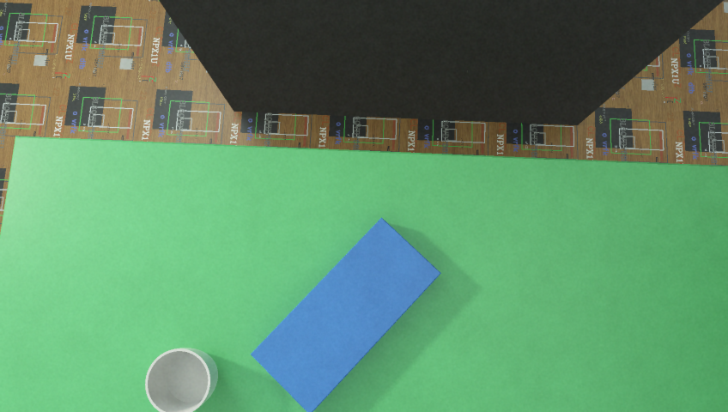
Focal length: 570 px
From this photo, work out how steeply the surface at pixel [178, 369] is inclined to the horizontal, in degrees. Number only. 0
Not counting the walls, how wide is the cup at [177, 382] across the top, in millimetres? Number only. 53
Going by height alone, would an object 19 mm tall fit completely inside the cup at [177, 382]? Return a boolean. True
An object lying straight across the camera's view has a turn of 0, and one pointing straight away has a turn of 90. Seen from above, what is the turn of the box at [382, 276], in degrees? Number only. 46
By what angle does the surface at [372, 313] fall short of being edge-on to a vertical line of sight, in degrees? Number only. 90
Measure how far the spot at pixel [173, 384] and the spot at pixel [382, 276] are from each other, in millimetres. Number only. 221
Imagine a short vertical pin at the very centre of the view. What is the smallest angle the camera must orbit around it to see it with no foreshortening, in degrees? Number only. 80
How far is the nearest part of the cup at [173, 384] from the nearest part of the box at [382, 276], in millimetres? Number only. 35
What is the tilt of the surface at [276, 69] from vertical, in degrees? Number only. 0
